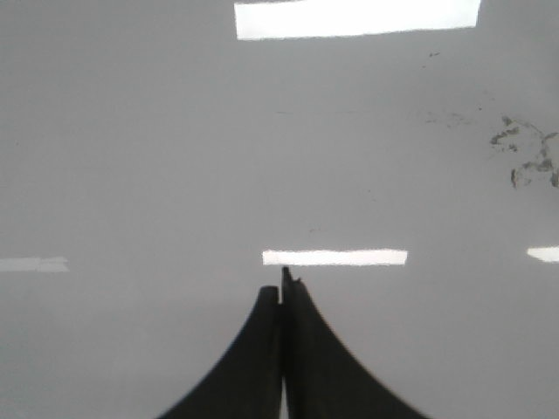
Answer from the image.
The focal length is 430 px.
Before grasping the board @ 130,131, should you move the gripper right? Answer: no
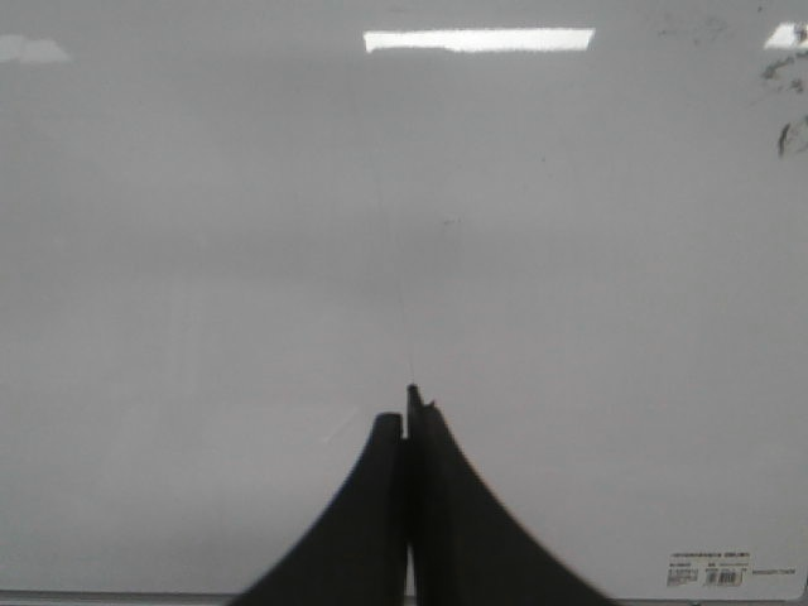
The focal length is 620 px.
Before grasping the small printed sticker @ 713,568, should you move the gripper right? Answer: yes
